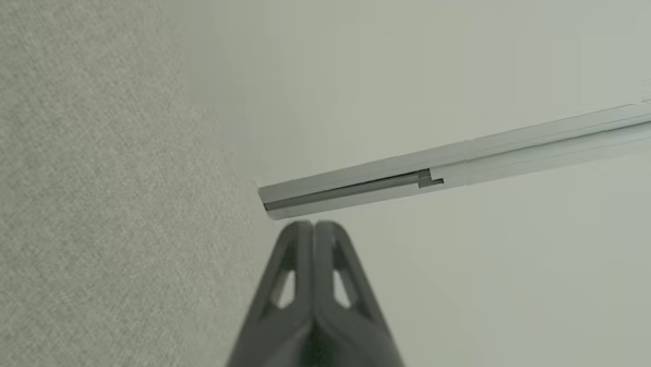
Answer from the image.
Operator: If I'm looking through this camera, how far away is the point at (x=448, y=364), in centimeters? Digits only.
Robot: 89.1
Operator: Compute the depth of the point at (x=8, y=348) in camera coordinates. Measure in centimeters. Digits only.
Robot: 18.1
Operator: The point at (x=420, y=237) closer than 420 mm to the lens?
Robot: no
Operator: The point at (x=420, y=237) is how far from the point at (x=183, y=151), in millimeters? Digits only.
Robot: 527
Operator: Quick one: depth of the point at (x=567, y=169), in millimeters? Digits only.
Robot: 716
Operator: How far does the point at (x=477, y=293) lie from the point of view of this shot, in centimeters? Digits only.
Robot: 82.2
